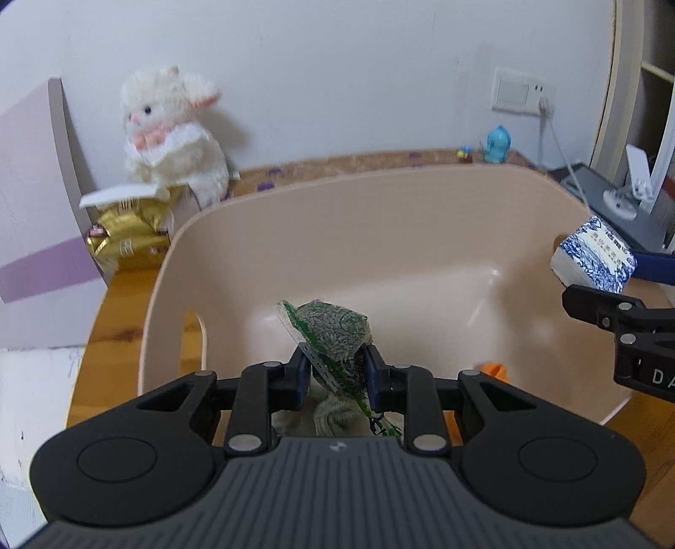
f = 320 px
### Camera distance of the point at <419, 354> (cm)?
24.1 cm

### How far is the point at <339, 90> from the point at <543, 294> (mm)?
422 mm

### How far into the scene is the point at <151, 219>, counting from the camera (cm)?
31.2 cm

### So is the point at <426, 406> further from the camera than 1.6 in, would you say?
yep

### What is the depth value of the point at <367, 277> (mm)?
279 mm

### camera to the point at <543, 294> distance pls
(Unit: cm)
24.6 cm

